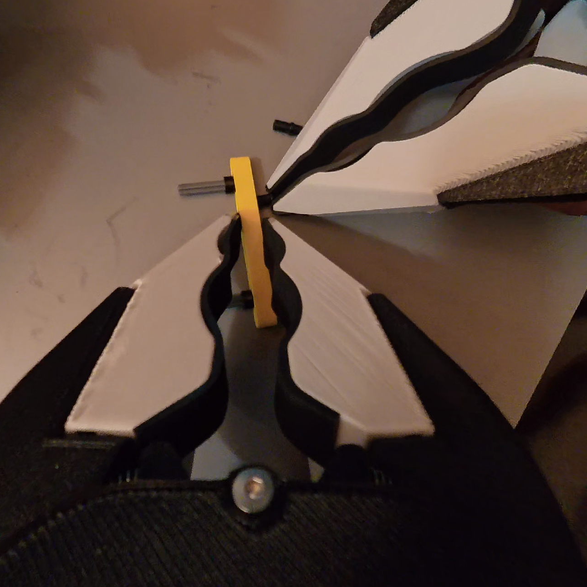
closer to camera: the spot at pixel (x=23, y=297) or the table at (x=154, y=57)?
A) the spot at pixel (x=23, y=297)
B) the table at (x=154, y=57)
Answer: A
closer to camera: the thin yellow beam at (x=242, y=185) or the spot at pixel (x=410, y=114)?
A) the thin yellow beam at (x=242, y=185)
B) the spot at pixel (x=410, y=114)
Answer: A
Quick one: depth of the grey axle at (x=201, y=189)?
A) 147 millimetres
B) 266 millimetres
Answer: A
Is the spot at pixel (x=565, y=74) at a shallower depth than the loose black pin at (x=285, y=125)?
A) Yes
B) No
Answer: A
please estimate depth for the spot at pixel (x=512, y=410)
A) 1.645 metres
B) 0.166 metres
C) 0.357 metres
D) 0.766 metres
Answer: B
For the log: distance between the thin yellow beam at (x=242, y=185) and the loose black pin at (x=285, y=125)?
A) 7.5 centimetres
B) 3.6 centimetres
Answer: B
